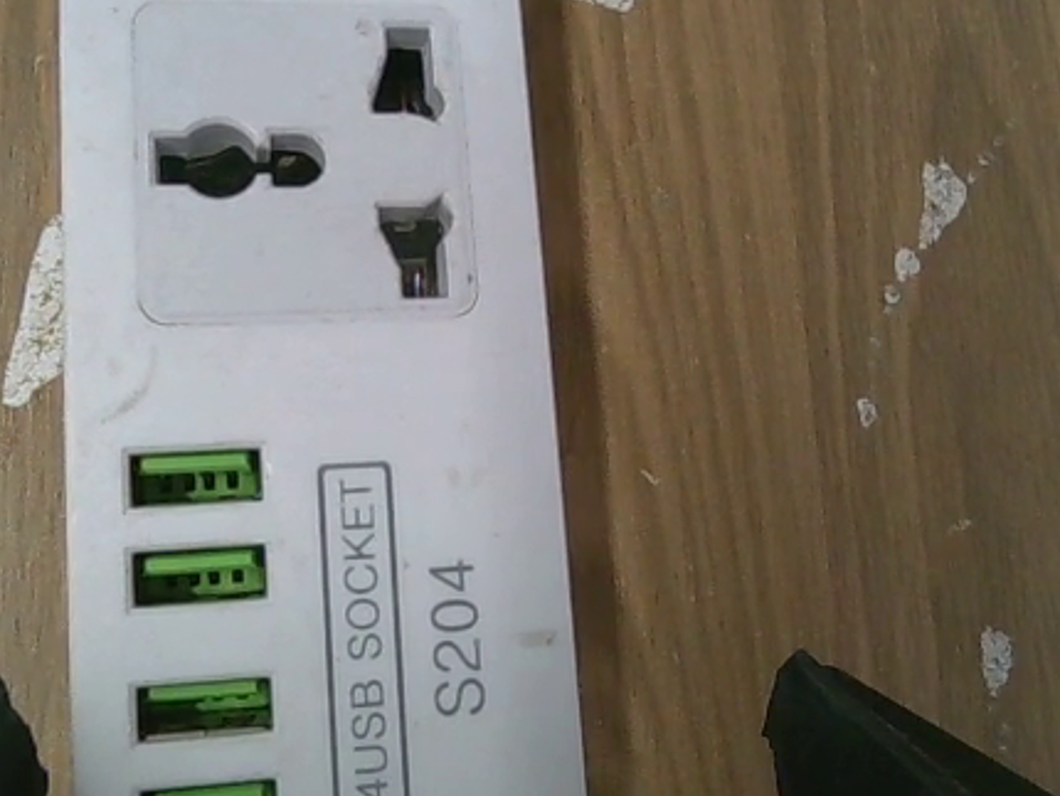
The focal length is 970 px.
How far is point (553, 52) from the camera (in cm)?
13.7
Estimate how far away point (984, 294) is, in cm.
14.2
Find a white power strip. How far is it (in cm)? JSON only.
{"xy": [326, 718], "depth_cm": 9.1}
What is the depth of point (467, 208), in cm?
10.3
